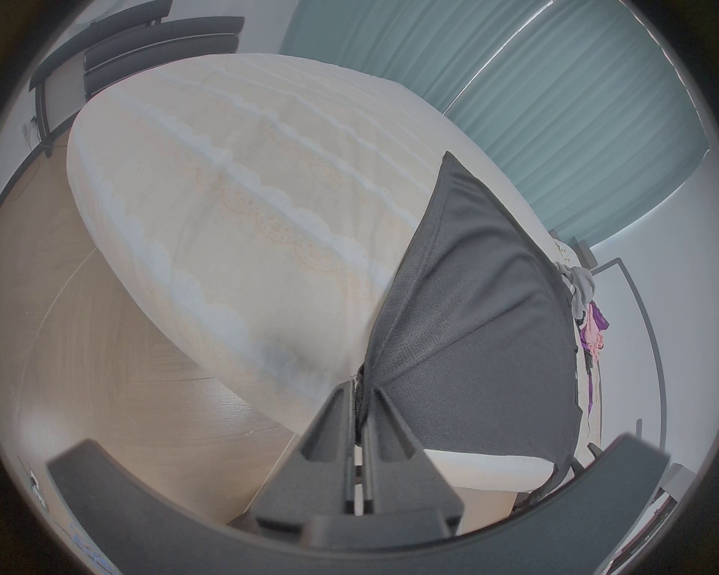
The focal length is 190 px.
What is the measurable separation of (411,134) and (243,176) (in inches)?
12.98

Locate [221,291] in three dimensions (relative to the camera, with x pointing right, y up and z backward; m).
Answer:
(-0.066, -0.002, -0.081)

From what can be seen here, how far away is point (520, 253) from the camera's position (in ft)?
0.821

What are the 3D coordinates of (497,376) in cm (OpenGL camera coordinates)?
(13.4, -8.5, -15.3)

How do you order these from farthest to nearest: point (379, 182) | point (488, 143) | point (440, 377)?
point (488, 143)
point (379, 182)
point (440, 377)

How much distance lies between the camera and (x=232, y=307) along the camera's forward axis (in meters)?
0.082

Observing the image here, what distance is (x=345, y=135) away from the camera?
0.183 meters

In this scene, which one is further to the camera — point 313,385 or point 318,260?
point 318,260

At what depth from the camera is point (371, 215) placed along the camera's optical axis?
14.5cm

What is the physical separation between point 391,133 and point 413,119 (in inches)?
8.69

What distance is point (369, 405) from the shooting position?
2.80 inches

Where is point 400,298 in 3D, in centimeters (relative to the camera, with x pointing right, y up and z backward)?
(2.7, -0.7, -12.5)

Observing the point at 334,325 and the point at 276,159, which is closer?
the point at 334,325

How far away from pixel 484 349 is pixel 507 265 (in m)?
0.137

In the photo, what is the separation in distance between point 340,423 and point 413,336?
0.078 meters

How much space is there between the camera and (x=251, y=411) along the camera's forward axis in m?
0.367

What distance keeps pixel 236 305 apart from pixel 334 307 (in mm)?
50

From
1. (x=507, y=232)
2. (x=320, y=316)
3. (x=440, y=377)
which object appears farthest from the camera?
(x=507, y=232)

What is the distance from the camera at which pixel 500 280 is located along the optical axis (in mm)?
197

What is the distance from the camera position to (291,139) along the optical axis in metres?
0.141

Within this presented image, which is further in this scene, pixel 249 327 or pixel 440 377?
pixel 440 377

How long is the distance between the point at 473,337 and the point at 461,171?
0.949ft

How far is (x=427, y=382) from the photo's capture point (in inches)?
4.71
